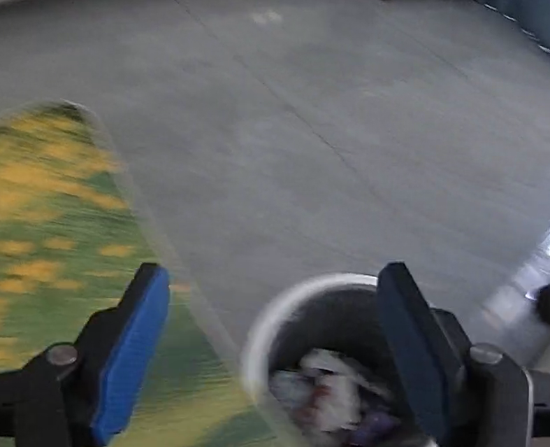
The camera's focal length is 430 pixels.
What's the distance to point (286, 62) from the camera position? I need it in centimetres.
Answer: Approximately 130.9 centimetres.
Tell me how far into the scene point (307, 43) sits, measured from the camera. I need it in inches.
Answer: I'd estimate 55.7 inches.
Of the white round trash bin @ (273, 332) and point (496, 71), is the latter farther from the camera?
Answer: yes
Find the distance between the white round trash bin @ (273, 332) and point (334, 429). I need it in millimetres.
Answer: Estimated: 176 millimetres.
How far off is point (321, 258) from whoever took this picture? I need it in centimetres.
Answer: I'd say 85.9 centimetres.
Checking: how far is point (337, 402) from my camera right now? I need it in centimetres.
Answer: It's 52.2 centimetres away.
